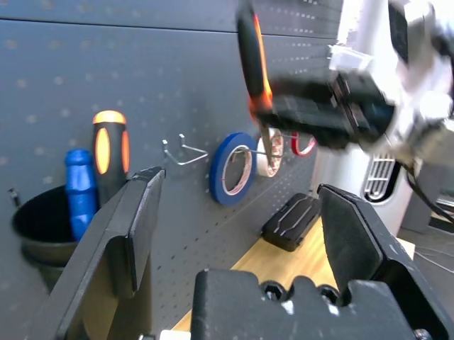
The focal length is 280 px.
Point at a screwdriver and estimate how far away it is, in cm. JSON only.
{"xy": [111, 139], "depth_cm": 20.5}
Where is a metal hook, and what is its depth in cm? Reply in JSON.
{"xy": [181, 136], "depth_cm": 32.3}
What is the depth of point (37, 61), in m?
0.199
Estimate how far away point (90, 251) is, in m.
0.074
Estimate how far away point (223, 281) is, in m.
0.061
